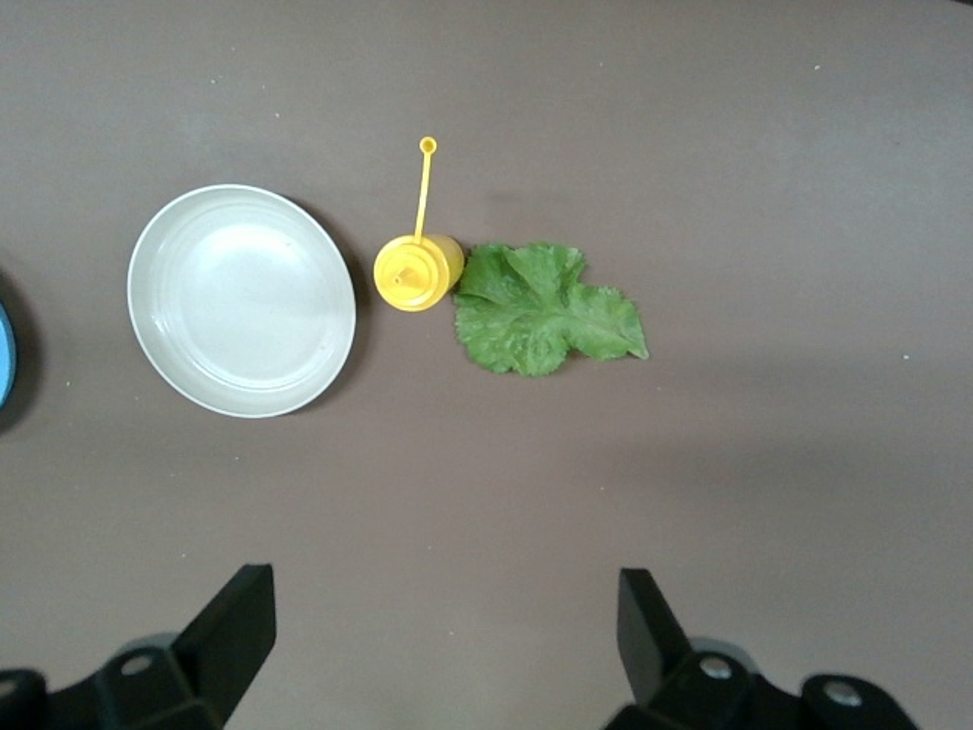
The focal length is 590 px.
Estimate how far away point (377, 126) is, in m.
0.481
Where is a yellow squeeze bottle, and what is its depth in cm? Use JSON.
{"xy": [420, 265], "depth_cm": 35.5}
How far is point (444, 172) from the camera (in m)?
0.487
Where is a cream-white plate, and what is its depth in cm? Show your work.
Pixel: (240, 295)
Edges: (241, 186), (241, 415)
Apparent size = 415 - 186 = 229 px
Actual size: about 19.7 cm
Distance from the camera = focal length * actual size / apparent size = 590 * 19.7 / 229 = 50.8 cm
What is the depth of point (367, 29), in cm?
46.5
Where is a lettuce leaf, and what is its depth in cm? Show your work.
Pixel: (525, 311)
Edges: (456, 310), (636, 310)
Apparent size = 636 - 456 = 180 px
Actual size: about 15.2 cm
Distance from the camera = focal length * actual size / apparent size = 590 * 15.2 / 180 = 49.8 cm
